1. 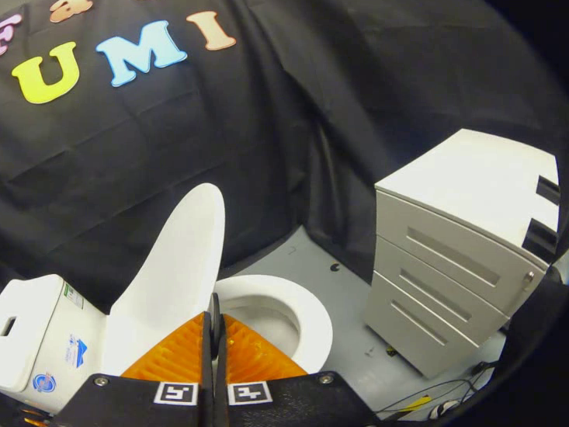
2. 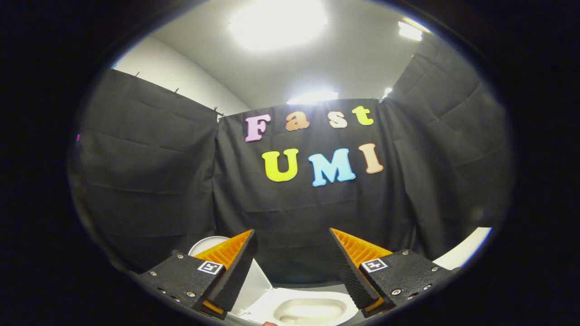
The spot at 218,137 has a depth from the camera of 141.3 cm.
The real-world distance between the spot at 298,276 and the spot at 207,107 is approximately 216.8 cm.
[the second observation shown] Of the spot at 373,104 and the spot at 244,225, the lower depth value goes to the spot at 244,225.
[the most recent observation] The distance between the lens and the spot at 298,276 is 97.0 cm.
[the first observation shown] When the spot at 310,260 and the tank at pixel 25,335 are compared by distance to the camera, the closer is the tank at pixel 25,335.
